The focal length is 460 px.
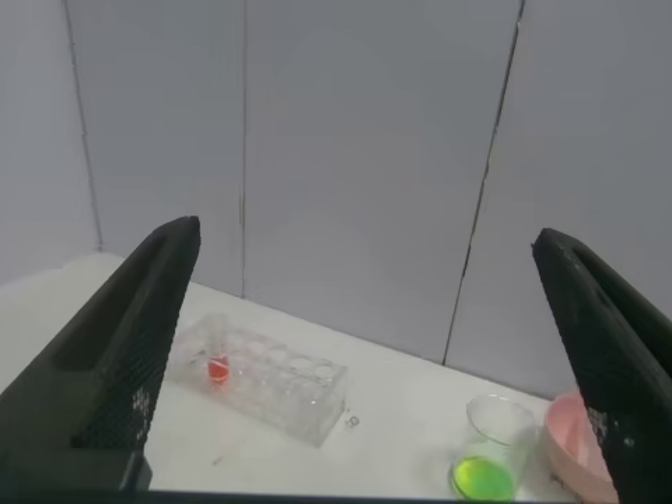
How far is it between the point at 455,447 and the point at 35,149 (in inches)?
34.98

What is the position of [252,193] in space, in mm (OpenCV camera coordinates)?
(-149, -104, 812)

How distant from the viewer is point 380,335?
79.3 cm

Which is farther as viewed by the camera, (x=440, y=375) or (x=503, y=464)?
(x=440, y=375)

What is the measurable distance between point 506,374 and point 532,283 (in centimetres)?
16.1

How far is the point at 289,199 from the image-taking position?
30.81 inches

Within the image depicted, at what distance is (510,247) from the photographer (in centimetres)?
64.7

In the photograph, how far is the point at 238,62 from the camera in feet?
2.42

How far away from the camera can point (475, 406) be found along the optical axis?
62.1 centimetres

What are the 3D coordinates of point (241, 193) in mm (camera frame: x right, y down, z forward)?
(-171, -105, 823)

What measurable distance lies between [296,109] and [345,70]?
0.335 ft

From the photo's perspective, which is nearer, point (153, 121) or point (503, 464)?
point (503, 464)

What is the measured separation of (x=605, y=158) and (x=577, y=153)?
3.2 cm

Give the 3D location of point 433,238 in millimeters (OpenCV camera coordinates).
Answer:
(147, -20, 693)

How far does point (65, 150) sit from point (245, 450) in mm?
702

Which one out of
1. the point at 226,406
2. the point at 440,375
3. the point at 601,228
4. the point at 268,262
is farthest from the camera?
the point at 268,262

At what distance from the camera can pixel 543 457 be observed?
58.7 cm

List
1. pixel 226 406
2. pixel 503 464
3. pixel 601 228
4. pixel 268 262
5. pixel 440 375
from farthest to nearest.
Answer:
1. pixel 268 262
2. pixel 440 375
3. pixel 226 406
4. pixel 601 228
5. pixel 503 464

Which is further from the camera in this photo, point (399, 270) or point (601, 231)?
point (399, 270)

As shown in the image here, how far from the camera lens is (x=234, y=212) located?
0.84 metres

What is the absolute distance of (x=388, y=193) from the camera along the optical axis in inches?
27.60

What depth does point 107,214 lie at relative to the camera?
1.00 metres

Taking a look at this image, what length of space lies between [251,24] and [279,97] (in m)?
0.12
